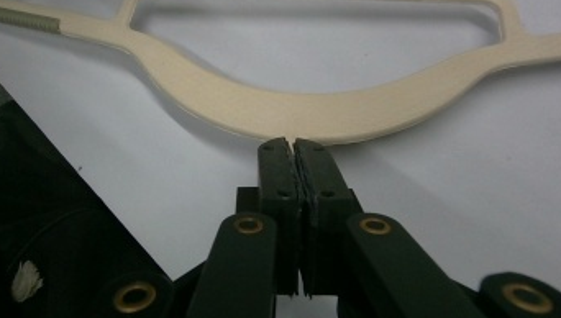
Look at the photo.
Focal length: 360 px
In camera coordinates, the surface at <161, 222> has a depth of 12.2 centimetres.
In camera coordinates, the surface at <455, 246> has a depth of 11.4 centimetres.
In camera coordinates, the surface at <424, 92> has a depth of 10.7 centimetres.
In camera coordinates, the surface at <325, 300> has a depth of 10.6 centimetres.
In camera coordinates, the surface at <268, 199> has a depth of 7.4 centimetres.
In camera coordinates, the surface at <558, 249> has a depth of 11.2 centimetres.
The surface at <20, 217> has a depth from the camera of 21.8 centimetres.
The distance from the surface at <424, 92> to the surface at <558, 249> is 6.2 centimetres.
